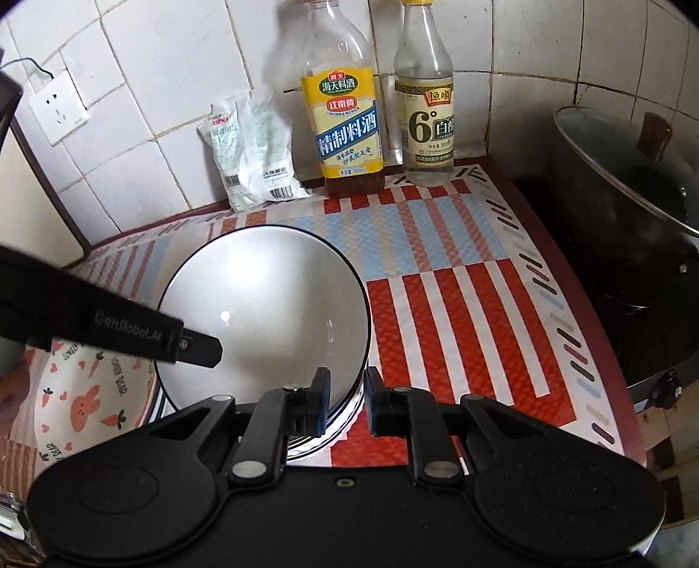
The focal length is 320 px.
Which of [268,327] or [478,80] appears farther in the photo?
[478,80]

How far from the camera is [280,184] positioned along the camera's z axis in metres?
0.366

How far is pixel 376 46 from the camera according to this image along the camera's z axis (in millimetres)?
283

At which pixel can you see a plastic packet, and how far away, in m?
(250, 148), 0.343 m

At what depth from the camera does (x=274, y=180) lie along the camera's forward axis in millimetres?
362

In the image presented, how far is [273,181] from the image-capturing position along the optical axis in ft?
1.187

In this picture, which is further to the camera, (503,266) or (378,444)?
(503,266)

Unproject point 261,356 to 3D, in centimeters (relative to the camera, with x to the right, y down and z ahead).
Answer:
(-4.8, 2.9, 17.9)

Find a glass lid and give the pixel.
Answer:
(619, 157)

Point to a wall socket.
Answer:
(58,109)

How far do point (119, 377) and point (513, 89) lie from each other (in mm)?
576

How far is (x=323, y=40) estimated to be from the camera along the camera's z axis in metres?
0.252

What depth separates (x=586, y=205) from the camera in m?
0.249

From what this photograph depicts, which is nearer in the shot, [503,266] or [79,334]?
[79,334]

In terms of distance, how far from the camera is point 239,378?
0.572ft

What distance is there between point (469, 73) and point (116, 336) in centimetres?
44.3

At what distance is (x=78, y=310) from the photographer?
6.7 centimetres

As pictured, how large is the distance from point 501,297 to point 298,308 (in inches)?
7.53

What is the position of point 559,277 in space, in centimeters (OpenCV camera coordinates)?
(21.3, -2.7, 27.0)

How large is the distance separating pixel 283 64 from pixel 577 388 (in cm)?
43.9

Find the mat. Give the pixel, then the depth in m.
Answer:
[459, 306], 0.271 m
